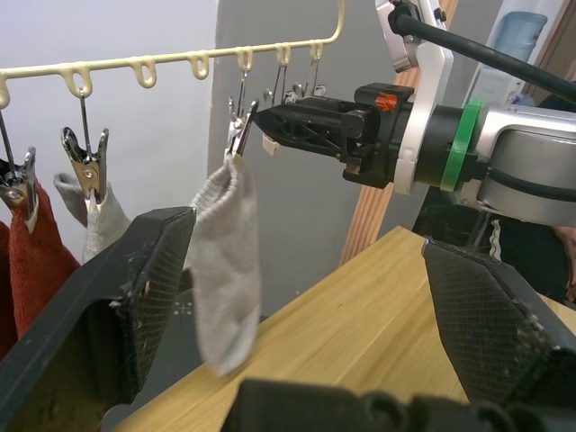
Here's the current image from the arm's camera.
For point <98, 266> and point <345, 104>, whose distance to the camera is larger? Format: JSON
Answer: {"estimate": "point <345, 104>"}
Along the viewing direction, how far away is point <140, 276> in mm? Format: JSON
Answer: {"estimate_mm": 65}
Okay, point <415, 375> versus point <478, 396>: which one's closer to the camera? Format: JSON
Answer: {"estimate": "point <478, 396>"}
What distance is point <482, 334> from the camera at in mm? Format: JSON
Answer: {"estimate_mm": 76}
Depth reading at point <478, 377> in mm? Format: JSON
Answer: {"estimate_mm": 77}
